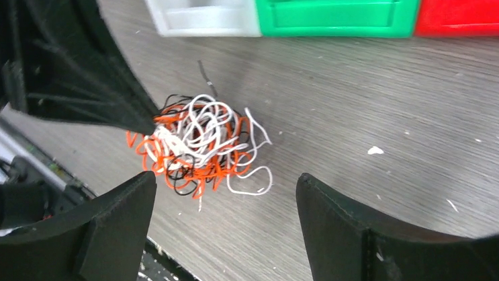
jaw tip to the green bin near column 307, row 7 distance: 6.5 inches.
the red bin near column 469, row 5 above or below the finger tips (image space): Above.
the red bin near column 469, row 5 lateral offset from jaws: 6.2 inches to the right.
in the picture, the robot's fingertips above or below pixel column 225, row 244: Above.
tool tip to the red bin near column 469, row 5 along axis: 4.1 inches.
